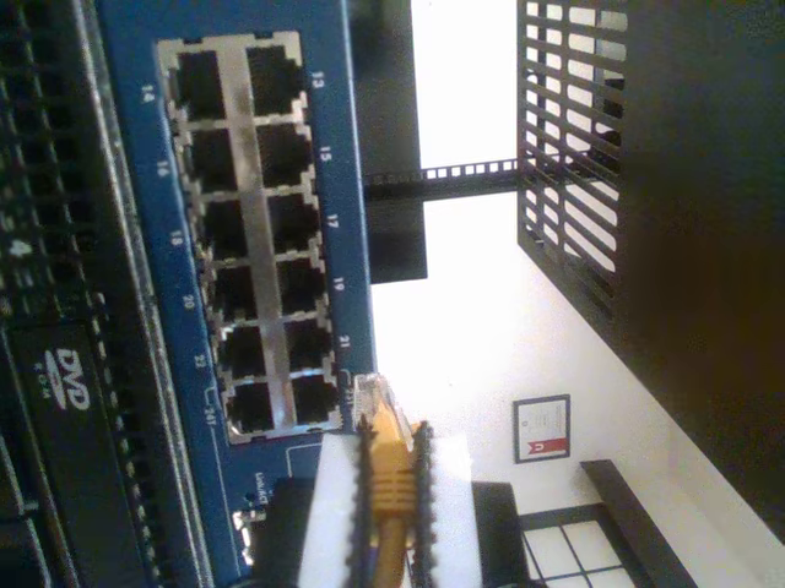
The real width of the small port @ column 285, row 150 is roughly 1.0 centimetres.
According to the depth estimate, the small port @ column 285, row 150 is 14.8 centimetres from the camera.
